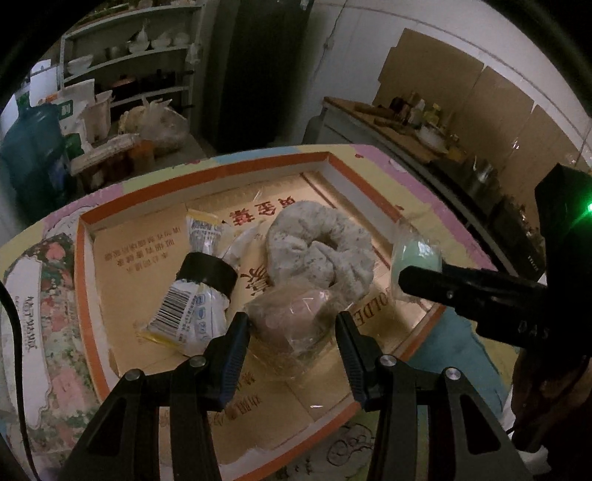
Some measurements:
Depth to the spot at (x=161, y=390), please. It's roughly 61 millimeters from the lens.
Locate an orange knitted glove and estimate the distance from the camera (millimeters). I don't see the orange knitted glove anywhere in the frame.
The spot at (x=137, y=372) vs the spot at (x=344, y=245): is the first one farther from the camera? Yes or no? no
Which of the spot at (x=132, y=171) or the counter at pixel (x=402, y=141) is the shorter distance from the camera? The nearer one is the spot at (x=132, y=171).
